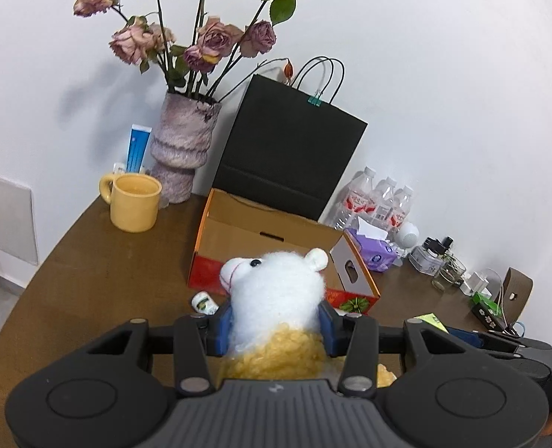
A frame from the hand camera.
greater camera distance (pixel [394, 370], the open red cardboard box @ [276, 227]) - the open red cardboard box @ [276, 227]
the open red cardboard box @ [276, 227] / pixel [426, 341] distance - 55 cm
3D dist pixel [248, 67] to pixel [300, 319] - 60 cm
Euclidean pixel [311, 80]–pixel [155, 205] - 44 cm
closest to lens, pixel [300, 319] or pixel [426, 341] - pixel [426, 341]
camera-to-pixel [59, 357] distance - 22 cm
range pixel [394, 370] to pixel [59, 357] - 50 cm
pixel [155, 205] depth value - 47 cm
